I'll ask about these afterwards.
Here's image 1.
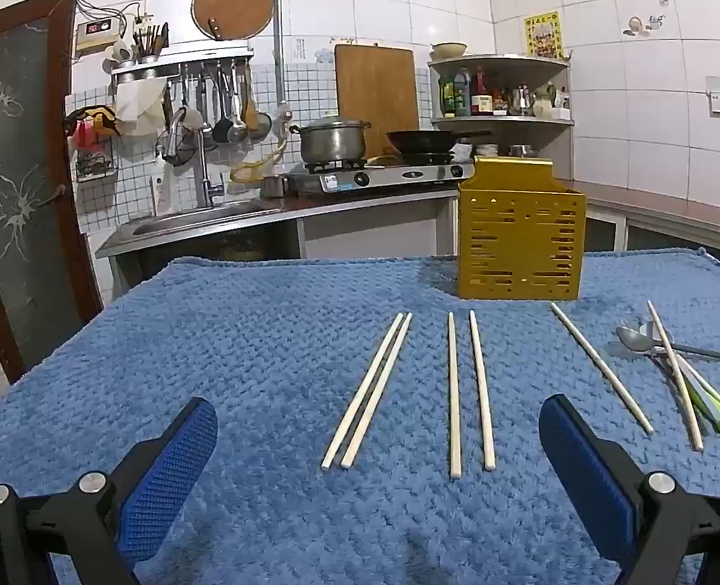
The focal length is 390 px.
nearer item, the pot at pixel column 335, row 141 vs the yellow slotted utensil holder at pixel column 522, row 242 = the yellow slotted utensil holder
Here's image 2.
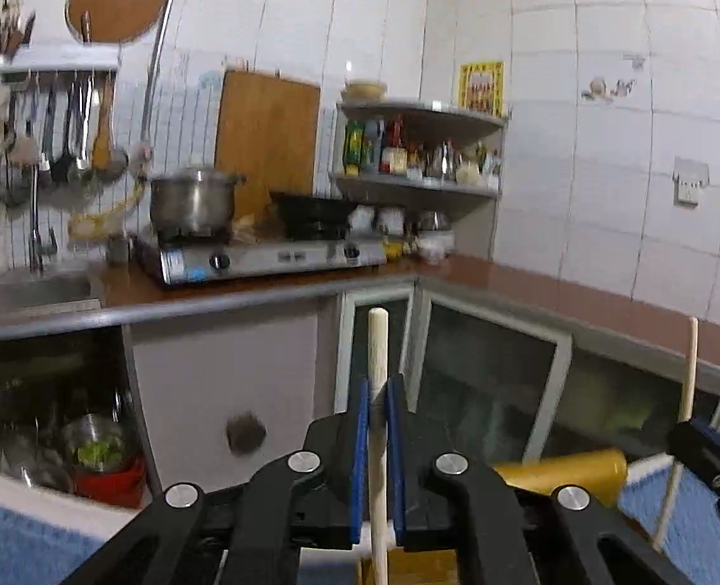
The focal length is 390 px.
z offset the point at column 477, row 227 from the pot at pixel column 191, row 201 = 81.5 centimeters
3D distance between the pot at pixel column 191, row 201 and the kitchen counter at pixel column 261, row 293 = 30.7 centimeters
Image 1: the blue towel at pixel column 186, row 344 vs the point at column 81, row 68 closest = the blue towel at pixel column 186, row 344
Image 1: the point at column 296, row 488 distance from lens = 20.9 centimeters
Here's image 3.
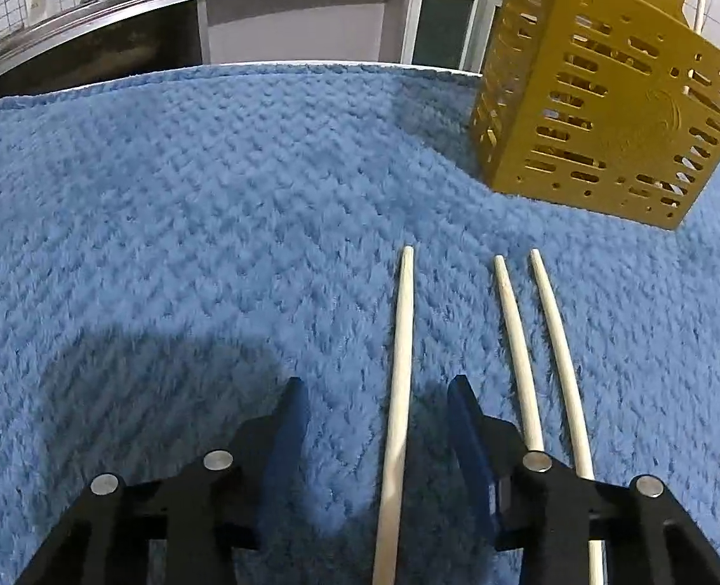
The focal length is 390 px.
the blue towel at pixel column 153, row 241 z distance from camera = 15.9 centimeters
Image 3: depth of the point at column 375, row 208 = 18.3 centimeters
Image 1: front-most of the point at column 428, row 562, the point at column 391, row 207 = the point at column 428, row 562
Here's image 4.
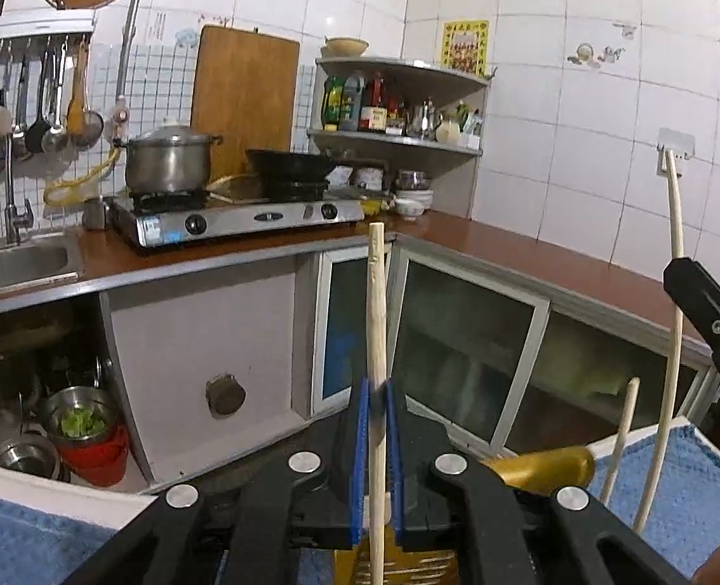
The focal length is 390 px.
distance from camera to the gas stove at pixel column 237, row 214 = 93.5 centimeters
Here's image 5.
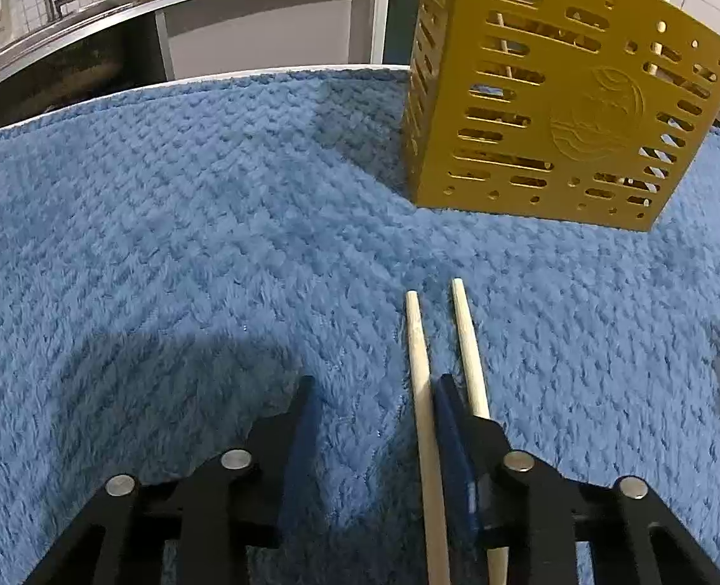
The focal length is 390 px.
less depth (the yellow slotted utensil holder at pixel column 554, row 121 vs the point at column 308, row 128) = the yellow slotted utensil holder at pixel column 554, row 121
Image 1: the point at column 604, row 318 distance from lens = 37.3 centimeters
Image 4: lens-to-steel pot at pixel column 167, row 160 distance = 86.0 centimeters
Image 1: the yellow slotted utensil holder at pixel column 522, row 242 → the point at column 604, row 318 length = 12.9 centimeters
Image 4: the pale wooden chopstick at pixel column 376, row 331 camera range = 13.4 centimeters
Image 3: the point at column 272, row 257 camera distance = 15.9 centimeters
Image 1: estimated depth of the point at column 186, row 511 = 18.8 centimeters
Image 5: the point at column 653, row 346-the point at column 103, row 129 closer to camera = the point at column 653, row 346
